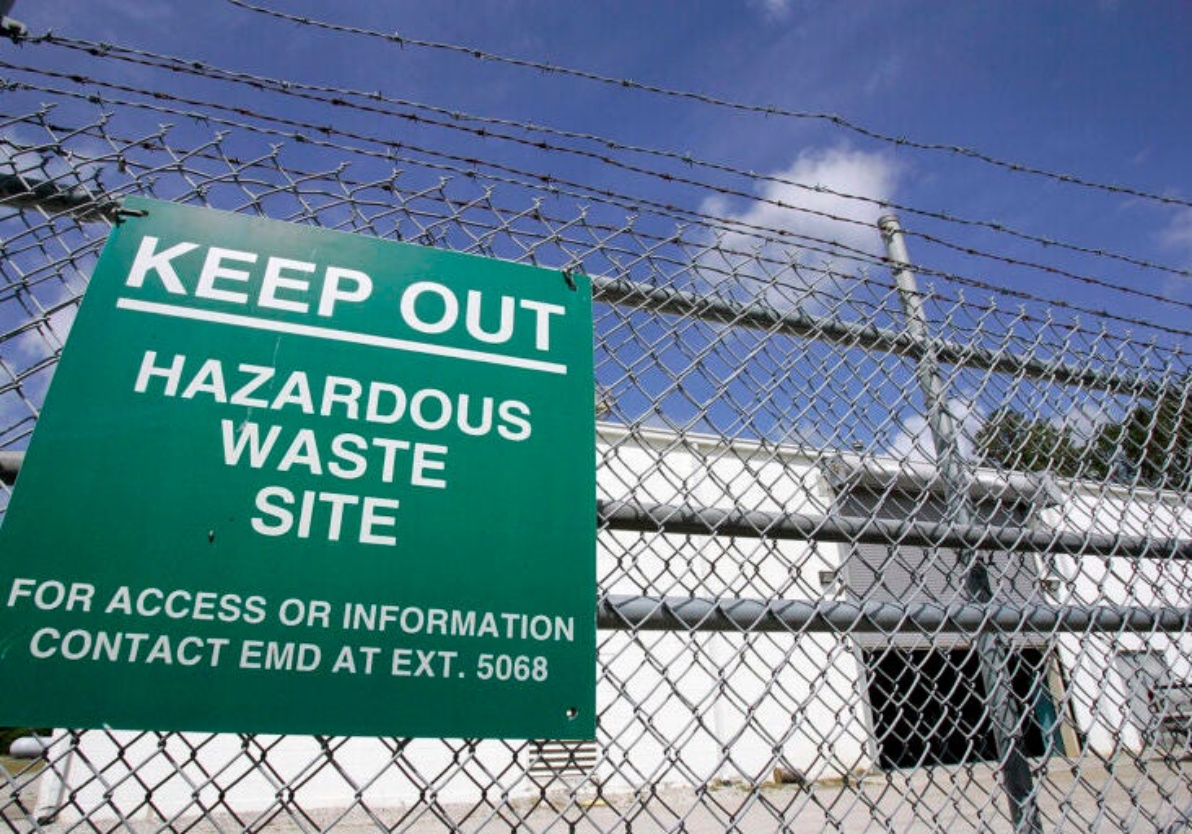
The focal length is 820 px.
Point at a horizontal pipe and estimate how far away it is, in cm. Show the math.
Pixel: (855, 334)
Edges: (591, 280), (1158, 388)
Apparent span = sqrt((1158 - 591)^2 + (388 - 280)^2) = 577 px
Actual span ≈ 100.9 cm
Depth = focal length * actual span / apparent span = 820 * 100.9 / 577 = 143.4 cm
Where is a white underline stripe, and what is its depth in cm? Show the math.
Pixel: (337, 334)
Edges: (116, 302), (565, 370)
Apparent span = sqrt((565 - 116)^2 + (370 - 302)^2) = 454 px
Actual span ≈ 58.7 cm
Depth = focal length * actual span / apparent span = 820 * 58.7 / 454 = 106.0 cm
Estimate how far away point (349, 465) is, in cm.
99.7
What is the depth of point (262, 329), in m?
1.041
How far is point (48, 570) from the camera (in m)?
0.891
